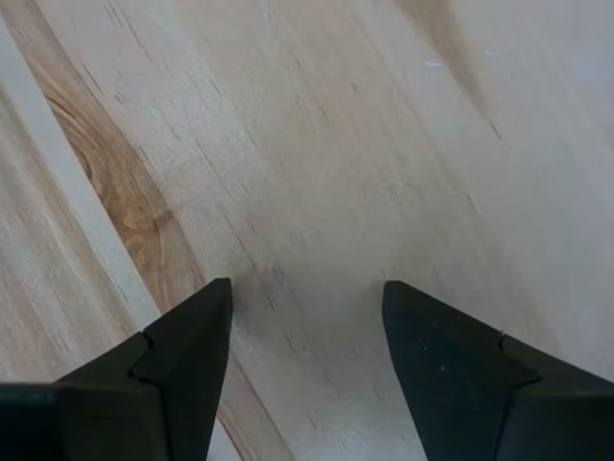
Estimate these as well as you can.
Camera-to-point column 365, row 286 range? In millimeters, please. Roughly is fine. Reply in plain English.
The camera is 117 mm from point column 365, row 286.
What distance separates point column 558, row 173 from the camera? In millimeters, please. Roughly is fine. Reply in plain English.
Estimated at 126 mm.
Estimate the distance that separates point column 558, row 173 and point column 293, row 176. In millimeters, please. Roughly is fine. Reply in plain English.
I get 77 mm.
